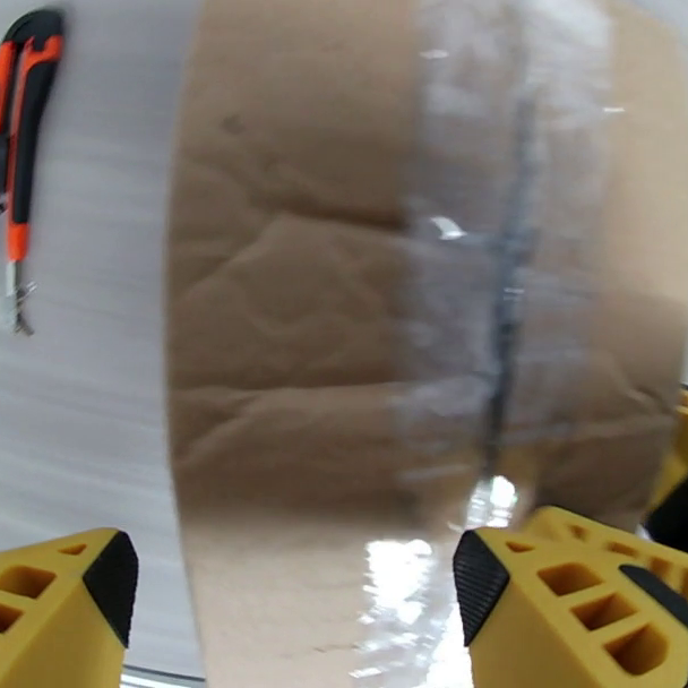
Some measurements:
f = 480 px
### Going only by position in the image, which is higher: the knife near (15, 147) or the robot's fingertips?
the knife near (15, 147)

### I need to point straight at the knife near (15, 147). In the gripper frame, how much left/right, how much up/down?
145 mm to the left and 74 mm up

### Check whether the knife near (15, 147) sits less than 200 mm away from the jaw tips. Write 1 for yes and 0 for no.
0

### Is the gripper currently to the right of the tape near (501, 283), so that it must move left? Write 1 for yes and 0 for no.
0

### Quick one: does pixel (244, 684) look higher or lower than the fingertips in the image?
lower

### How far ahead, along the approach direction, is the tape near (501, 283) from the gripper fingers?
27 mm

